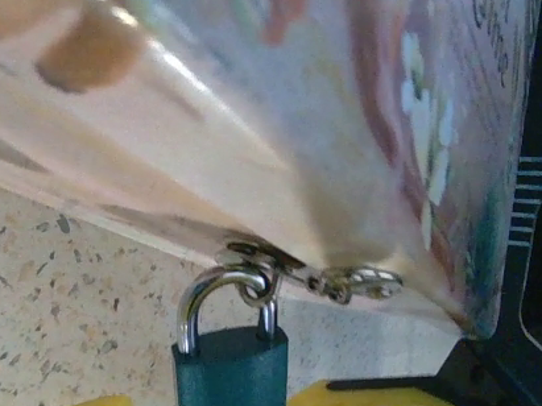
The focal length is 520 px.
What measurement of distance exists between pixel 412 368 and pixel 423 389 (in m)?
0.294

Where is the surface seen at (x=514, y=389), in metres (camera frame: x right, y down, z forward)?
(0.072, 0.055, 0.152)

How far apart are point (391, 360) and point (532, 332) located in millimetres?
235

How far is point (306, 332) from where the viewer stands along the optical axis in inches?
9.80

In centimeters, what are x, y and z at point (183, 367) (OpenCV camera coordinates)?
(-1.8, 3.4, 10.2)

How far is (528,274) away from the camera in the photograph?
14.7 centimetres

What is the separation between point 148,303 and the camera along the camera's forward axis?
153 mm

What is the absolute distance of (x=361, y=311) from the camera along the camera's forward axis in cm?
31.2

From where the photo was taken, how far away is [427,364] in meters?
0.466

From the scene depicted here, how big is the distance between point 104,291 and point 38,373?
27 mm

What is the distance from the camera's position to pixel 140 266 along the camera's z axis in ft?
0.491

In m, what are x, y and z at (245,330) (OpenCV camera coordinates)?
(-0.006, 0.028, 0.113)

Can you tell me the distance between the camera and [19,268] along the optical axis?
11.6 centimetres

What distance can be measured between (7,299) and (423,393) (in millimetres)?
112

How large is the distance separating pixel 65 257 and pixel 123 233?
0.018m

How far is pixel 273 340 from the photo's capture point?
0.357ft

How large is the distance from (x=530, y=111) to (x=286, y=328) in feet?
1.974

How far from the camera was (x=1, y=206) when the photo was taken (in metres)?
0.112
